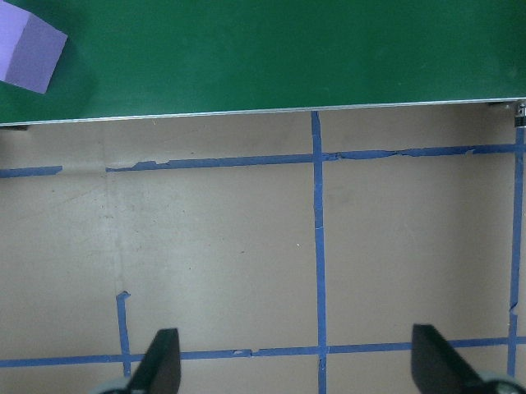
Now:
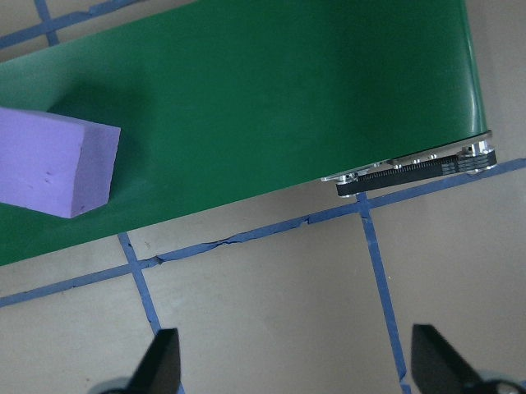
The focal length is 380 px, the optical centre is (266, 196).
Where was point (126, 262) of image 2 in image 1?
[311, 151]
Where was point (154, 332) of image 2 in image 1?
[316, 220]
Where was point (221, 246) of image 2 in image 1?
[395, 156]
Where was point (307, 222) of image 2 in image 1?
[472, 151]
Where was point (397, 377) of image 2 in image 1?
[508, 305]
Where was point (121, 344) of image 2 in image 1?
[282, 224]
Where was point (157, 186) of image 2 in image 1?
[402, 72]
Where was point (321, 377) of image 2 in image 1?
[445, 292]
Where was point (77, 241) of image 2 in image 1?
[323, 103]
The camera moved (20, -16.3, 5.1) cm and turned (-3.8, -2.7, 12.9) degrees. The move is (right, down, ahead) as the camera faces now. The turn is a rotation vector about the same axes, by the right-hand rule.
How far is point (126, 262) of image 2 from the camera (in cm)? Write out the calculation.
Same point in image 1: (311, 151)
Lens distortion: small
Without the rotation = (311, 151) rotated by (3.8, 2.7, -12.9) degrees = (315, 114)
Shift in x = 315 - 126 = 189 px
Pixels from centre = 315 - 266 = 49 px
Depth = (focal length * move right - pixels from centre * move ahead) / shift = (380 * 20 - 49 * 5.1) / 189 = (7600 - 249.9) / 189 = 7350.1 / 189 = 38.9 cm
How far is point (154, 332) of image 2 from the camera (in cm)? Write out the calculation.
Same point in image 1: (316, 220)
Lens distortion: small
Without the rotation = (316, 220) rotated by (3.8, 2.7, -12.9) degrees = (335, 181)
Shift in x = 335 - 154 = 181 px
Pixels from centre = 335 - 266 = 69 px
Depth = (focal length * move right - pixels from centre * move ahead) / shift = (380 * 20 - 69 * 5.1) / 181 = (7600 - 351.9) / 181 = 7248.1 / 181 = 40.0 cm
